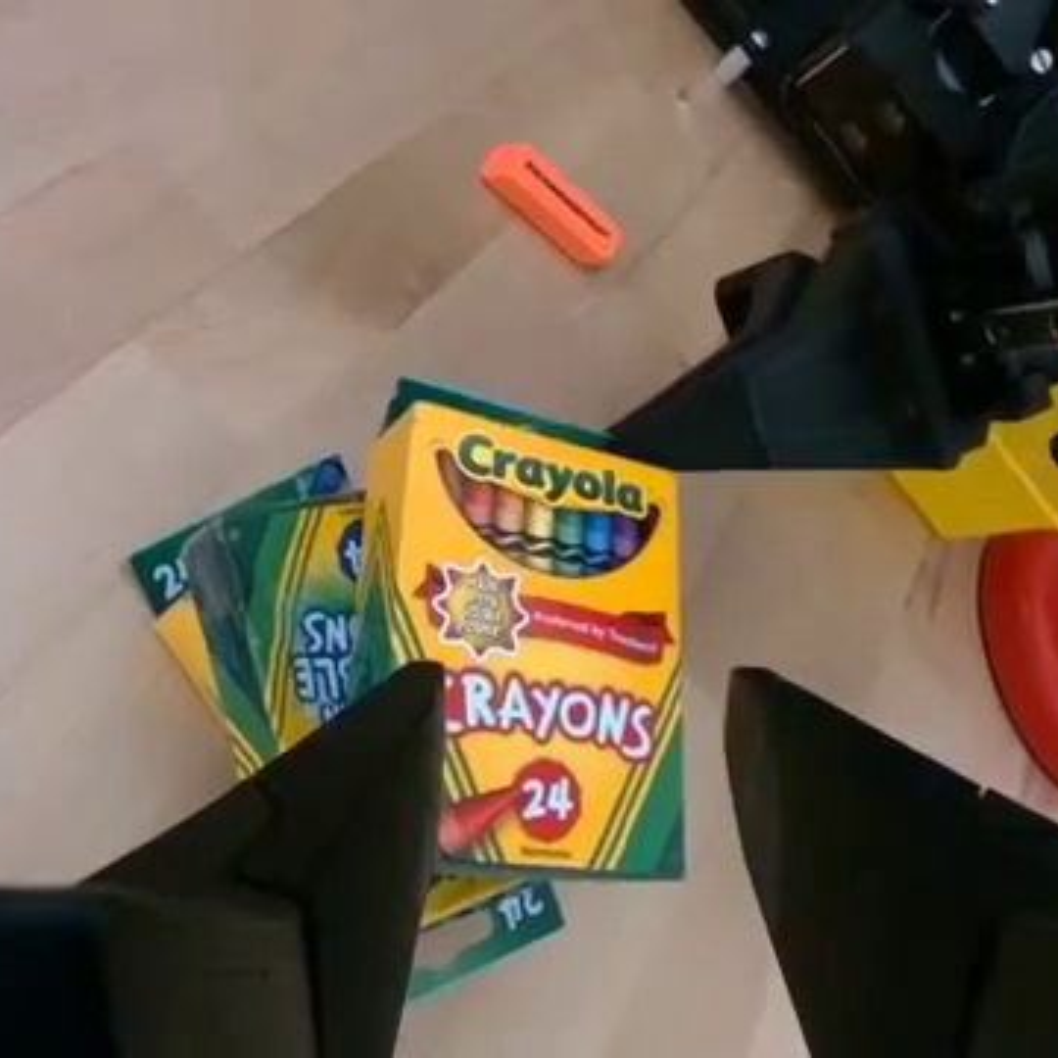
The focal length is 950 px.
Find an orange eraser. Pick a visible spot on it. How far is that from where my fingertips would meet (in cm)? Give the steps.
Where the fingertips would meet: at (582, 705), depth ≈ 11.0 cm
Orange eraser: at (521, 174), depth ≈ 36.1 cm
Forward = object depth - fingertip depth = 36.1 - 11.0 = 25.1 cm
Right of the fingertips ≈ 0.0 cm
Down from the fingertips ≈ -15.8 cm
Distance = √(forward² + right² + down²) = √(25.1² + 0.0² + (-15.8)²) = 29.7 cm
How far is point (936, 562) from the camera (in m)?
0.444
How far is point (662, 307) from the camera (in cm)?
39.6
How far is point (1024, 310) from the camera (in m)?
0.205
